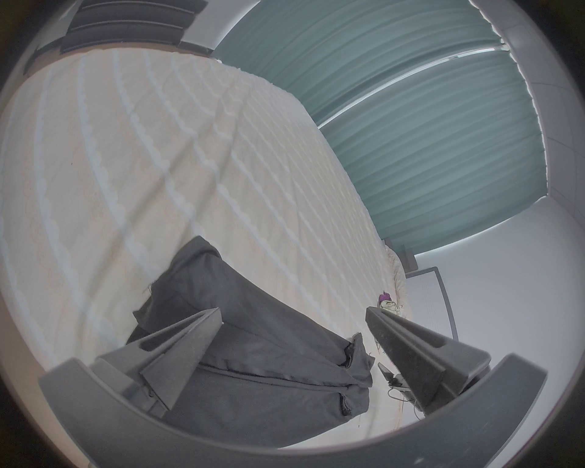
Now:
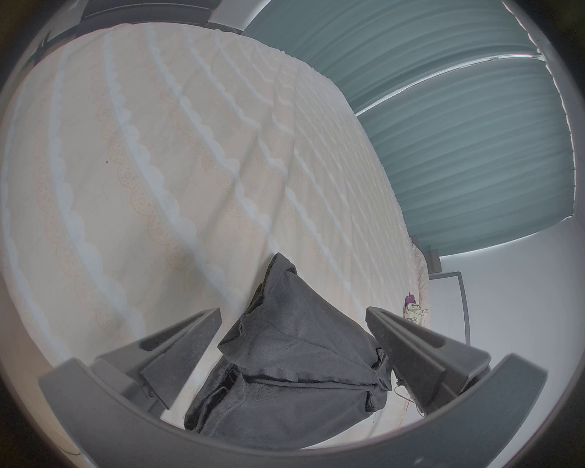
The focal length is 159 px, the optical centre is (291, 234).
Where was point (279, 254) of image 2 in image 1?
[198, 237]
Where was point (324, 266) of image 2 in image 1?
[260, 256]
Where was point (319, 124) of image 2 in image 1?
[267, 131]
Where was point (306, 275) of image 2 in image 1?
[235, 262]
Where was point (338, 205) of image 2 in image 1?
[281, 202]
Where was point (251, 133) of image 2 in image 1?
[187, 140]
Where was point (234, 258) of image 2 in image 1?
[157, 239]
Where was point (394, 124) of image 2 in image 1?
[356, 132]
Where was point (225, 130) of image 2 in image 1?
[164, 138]
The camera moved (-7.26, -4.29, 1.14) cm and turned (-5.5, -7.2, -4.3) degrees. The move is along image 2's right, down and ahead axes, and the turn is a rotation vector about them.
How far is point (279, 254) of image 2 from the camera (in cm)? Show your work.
Same point in image 1: (198, 237)
Lens distortion: too large to triangulate
Estimated depth ≈ 17.2 cm
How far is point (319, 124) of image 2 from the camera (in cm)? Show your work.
Same point in image 1: (267, 131)
Lens distortion: too large to triangulate
Estimated depth ≈ 38.0 cm
